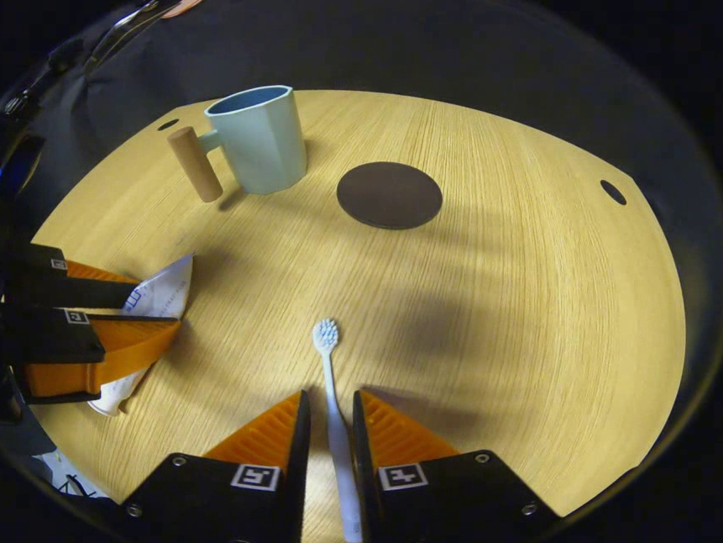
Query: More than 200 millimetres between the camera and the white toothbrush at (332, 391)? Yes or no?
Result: No
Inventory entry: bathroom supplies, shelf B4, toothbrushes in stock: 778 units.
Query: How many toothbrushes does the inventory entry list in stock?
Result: 778 units
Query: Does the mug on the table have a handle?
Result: Yes, it does.
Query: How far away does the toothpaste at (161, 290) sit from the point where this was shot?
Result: 141 millimetres from the camera.
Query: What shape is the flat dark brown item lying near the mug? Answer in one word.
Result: Round
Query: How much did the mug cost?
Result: I can't tell the mug's price from what I see.
